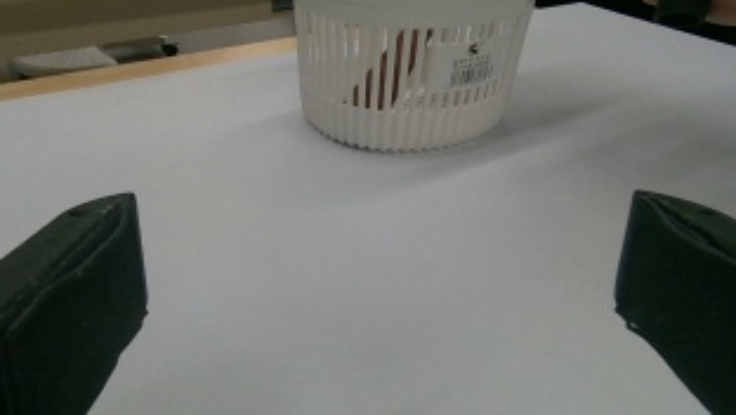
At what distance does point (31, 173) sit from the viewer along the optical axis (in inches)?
11.42

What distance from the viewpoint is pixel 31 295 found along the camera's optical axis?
0.192ft

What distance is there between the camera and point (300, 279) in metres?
0.235

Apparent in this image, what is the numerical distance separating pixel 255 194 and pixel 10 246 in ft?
0.412

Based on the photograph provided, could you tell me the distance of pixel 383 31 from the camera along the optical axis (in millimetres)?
281

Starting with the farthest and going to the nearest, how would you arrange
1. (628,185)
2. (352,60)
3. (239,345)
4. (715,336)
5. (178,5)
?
(178,5) > (628,185) > (352,60) > (239,345) > (715,336)

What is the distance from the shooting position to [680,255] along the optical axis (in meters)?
0.079

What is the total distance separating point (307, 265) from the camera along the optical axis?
0.243 meters

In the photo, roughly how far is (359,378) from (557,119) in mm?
273

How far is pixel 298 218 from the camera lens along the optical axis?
272 mm

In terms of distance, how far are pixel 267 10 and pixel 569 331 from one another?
4.945 feet

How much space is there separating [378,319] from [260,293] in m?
0.053

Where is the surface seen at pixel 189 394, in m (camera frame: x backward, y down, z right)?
(-0.184, 0.068, -0.065)

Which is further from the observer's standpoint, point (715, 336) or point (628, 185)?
point (628, 185)

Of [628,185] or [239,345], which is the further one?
[628,185]

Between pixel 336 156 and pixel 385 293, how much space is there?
120mm

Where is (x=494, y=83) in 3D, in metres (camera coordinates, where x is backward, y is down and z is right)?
(-0.325, -0.078, 0.078)

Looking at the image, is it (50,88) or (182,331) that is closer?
(182,331)

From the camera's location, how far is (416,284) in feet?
0.784

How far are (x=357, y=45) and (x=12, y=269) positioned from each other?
254mm

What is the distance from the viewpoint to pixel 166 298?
221mm

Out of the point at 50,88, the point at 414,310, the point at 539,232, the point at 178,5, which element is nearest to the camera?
the point at 414,310

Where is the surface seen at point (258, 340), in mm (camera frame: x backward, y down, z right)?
(-206, 54, -45)
